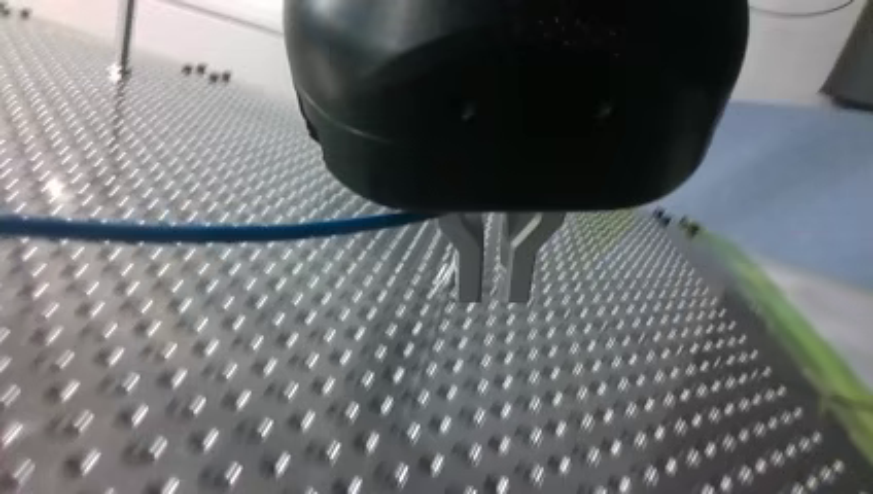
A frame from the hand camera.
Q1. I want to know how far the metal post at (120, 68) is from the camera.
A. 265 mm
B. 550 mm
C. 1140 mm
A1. B

